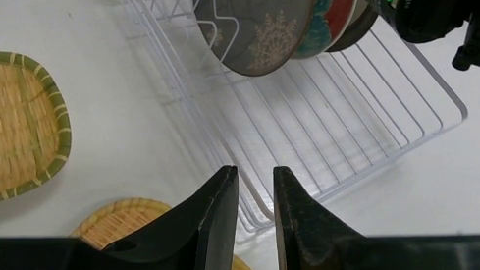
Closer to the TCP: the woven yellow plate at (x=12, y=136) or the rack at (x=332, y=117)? Checking the woven yellow plate at (x=12, y=136) against the rack, the one nearer my gripper is the woven yellow plate.
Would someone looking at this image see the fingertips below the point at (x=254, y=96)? Yes.
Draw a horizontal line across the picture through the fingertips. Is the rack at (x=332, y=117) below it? No.
